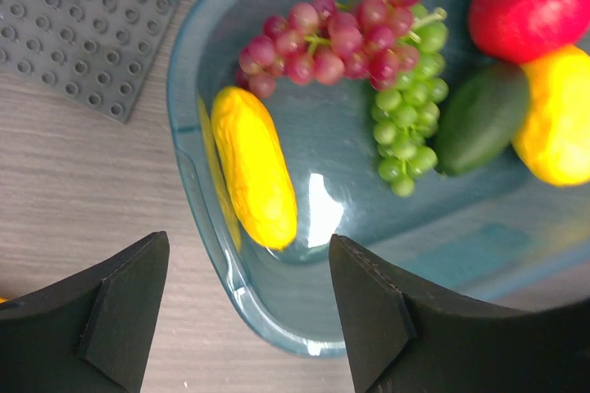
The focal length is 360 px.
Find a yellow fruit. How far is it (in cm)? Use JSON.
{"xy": [255, 171], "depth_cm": 24.0}
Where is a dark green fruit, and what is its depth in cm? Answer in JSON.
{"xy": [487, 106], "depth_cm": 26.3}
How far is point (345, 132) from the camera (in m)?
0.30
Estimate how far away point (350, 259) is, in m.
0.12
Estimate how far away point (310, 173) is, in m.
0.30
